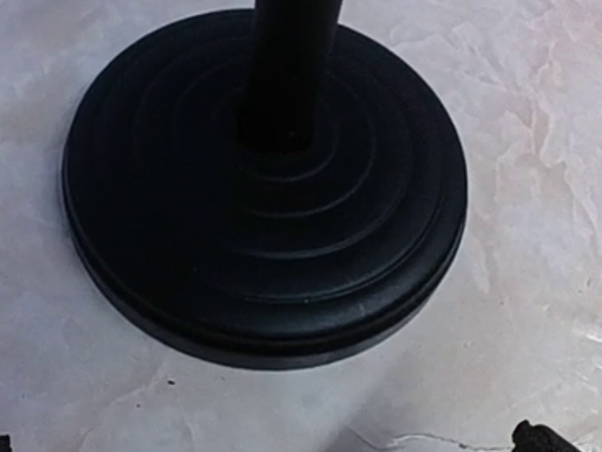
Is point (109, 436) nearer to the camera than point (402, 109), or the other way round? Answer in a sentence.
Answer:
The nearer to the camera, of point (402, 109) and point (109, 436), is point (109, 436).
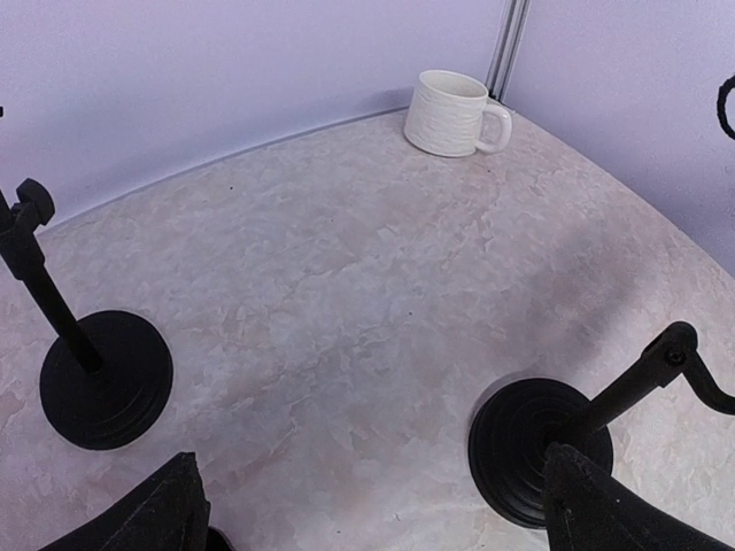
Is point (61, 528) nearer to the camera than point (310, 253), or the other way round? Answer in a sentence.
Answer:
The nearer to the camera, of point (310, 253) and point (61, 528), is point (61, 528).
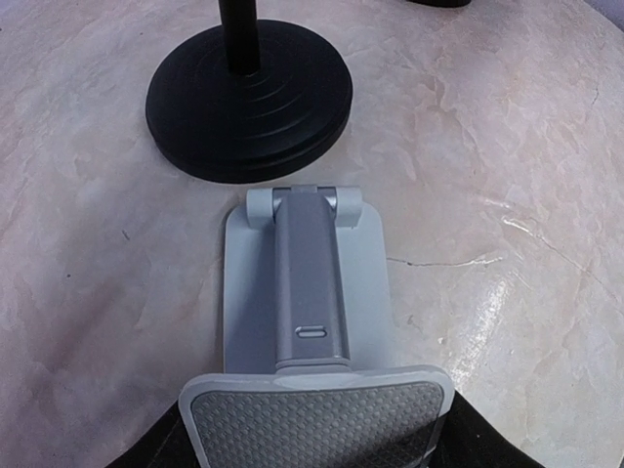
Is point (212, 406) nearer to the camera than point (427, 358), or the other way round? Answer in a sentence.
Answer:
The nearer to the camera, of point (427, 358) and point (212, 406), is point (212, 406).
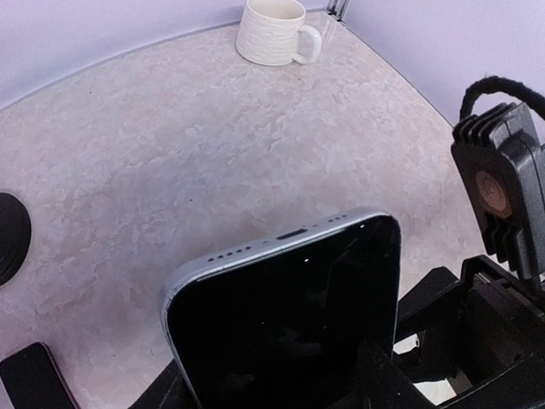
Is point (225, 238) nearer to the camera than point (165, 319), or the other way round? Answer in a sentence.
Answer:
The nearer to the camera, of point (165, 319) and point (225, 238), is point (165, 319).
